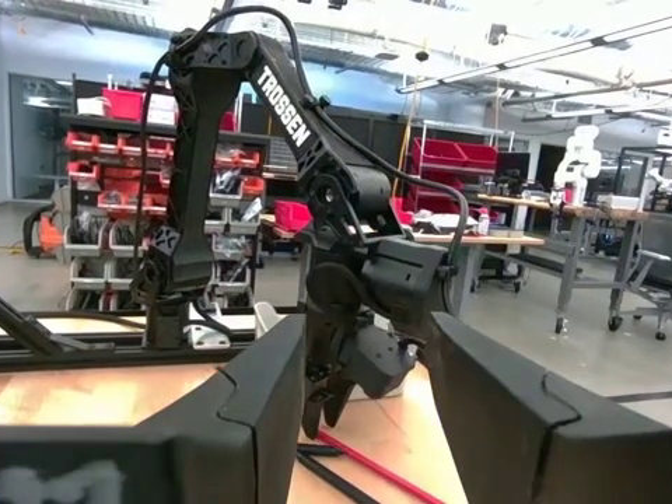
Who's farther from the camera here, pixel (382, 370) or pixel (644, 52)?
(A) pixel (382, 370)
(B) pixel (644, 52)
Answer: (B)
Is the separation between pixel (583, 41) and the camera under 200 cm?
(A) No
(B) Yes
Answer: (A)
Estimate how far from the lens pixel (56, 45) is.
(A) 860 cm
(B) 502 cm
Answer: (B)
How far does the camera sit from pixel (448, 240)?
(A) 414 cm
(B) 985 cm
(C) 639 cm
(D) 269 cm
Answer: (D)
how far away is pixel (210, 223) from the camera in this shot
(A) 35 cm
(B) 118 cm
(C) 65 cm
(D) 216 cm
Answer: (D)
What distance separates pixel (507, 308) from the camera?
(A) 198 cm
(B) 408 cm
Answer: (B)
